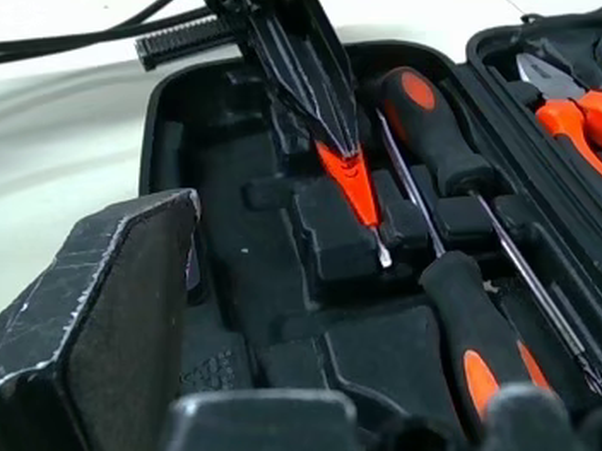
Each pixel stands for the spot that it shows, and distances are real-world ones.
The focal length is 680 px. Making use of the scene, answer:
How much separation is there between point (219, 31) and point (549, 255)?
0.165 metres

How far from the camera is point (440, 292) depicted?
21.7 centimetres

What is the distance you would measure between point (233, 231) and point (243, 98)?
0.079 m

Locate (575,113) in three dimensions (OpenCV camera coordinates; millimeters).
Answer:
(117, -48, 275)

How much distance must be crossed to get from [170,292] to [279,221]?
174 mm

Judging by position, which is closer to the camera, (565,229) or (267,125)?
(565,229)

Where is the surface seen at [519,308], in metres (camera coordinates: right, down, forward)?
(0.072, 0.027, 0.217)

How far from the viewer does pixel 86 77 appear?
0.355 metres

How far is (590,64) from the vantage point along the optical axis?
12.36 inches

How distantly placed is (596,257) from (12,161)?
24.1 centimetres

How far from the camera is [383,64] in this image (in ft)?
1.047

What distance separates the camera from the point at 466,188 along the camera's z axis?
9.97 inches

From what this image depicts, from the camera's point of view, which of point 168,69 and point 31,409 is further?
point 168,69

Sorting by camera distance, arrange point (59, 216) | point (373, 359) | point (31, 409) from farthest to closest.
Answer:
1. point (59, 216)
2. point (373, 359)
3. point (31, 409)

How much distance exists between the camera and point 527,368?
7.49 inches

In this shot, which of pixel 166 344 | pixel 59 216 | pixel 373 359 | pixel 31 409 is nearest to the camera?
pixel 31 409

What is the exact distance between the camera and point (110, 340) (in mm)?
68

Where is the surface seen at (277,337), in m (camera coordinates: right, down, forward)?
(-0.007, 0.035, 0.219)

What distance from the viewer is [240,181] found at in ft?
0.912

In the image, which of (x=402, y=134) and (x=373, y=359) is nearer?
(x=373, y=359)

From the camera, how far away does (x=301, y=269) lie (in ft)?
0.792

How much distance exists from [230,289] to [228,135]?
0.092 metres

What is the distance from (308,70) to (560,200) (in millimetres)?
110
